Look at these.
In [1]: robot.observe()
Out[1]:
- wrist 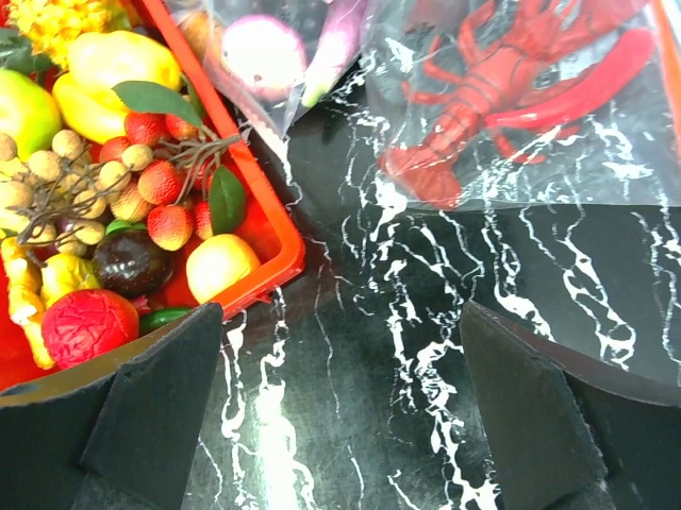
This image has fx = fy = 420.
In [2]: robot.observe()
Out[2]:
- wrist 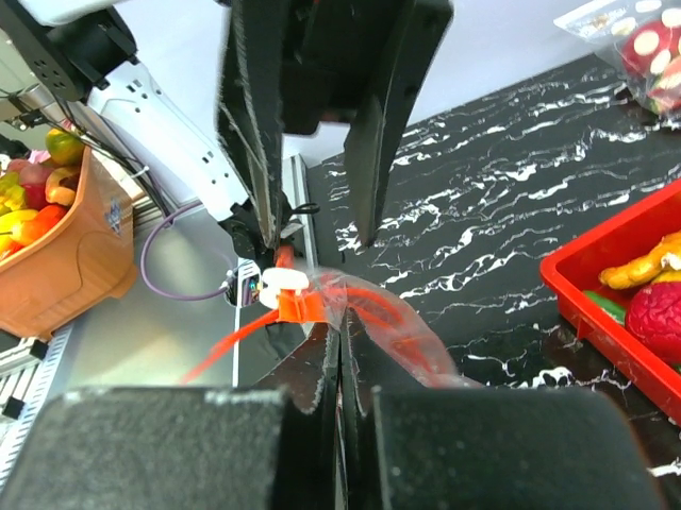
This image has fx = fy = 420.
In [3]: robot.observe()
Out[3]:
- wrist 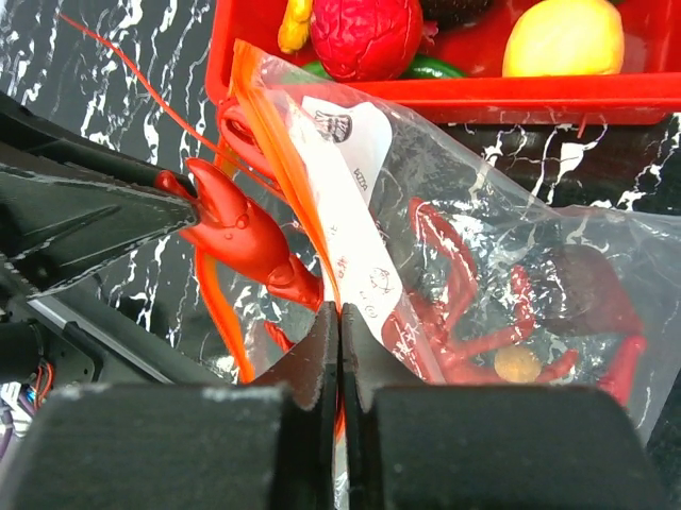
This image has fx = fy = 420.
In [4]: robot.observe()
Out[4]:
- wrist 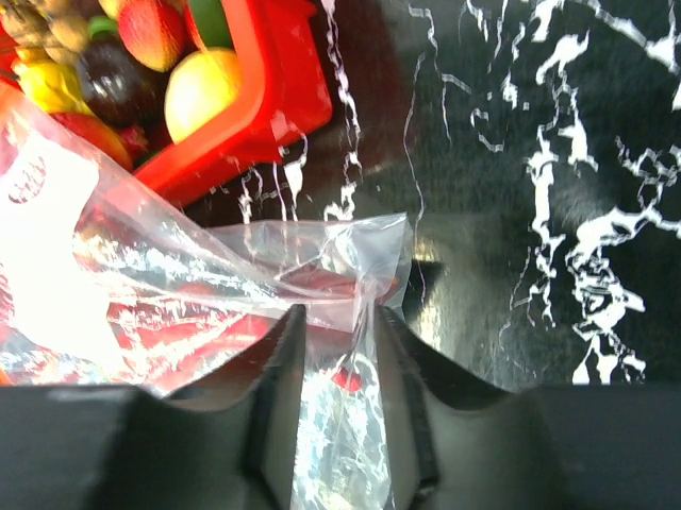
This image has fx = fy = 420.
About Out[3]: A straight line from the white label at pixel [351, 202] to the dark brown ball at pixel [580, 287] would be 0.17 meters long.
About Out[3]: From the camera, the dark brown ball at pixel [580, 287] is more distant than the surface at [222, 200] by 0.04 meters.
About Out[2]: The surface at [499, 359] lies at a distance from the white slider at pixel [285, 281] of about 0.37 meters.
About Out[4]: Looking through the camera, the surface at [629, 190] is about 0.17 meters away.
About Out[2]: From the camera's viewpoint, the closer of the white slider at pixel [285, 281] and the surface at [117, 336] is the white slider at pixel [285, 281].
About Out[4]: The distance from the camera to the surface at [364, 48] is 0.23 meters.
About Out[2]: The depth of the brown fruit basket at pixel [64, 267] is 0.66 meters.
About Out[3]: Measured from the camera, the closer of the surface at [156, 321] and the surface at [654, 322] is the surface at [654, 322].
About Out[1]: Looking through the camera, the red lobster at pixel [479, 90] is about 0.37 meters away.
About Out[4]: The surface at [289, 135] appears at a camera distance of 0.24 meters.
